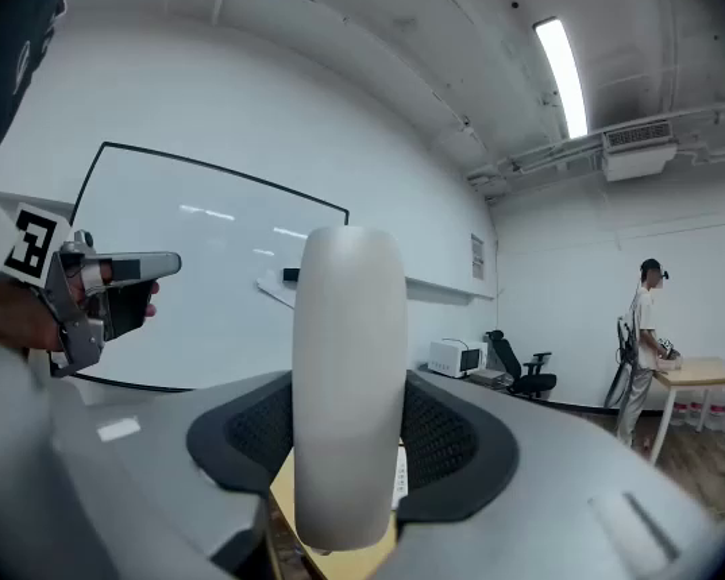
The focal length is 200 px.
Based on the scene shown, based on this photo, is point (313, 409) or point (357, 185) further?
point (357, 185)

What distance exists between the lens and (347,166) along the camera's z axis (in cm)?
127.5

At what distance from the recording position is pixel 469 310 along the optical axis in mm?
2502

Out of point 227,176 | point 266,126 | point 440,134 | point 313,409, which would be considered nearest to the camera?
point 313,409

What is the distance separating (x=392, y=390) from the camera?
81mm

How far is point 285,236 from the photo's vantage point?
33.41 inches

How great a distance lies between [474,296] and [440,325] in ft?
2.793

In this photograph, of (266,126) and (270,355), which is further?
(266,126)

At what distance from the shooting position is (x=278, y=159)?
959 mm

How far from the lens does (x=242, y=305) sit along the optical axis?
2.402 ft

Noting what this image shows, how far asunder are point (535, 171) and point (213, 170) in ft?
12.144

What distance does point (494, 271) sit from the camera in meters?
2.843

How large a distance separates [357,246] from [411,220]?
173.3 centimetres

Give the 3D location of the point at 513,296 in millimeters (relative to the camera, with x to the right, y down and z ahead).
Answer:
(2260, 113, 2679)

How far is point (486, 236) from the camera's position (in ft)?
8.996

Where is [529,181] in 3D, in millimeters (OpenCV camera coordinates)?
(2603, -1635, 2404)

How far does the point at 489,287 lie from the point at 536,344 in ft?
3.463

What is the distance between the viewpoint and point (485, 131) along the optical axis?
1.901 meters

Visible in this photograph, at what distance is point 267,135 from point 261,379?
4.336 ft

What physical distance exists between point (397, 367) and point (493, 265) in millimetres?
3415

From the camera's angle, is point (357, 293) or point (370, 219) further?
point (370, 219)

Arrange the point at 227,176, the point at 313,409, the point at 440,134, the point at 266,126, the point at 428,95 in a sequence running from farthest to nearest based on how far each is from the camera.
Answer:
the point at 440,134, the point at 428,95, the point at 266,126, the point at 227,176, the point at 313,409

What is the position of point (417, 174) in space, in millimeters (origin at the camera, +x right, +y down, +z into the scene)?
(549, -1123, 1793)
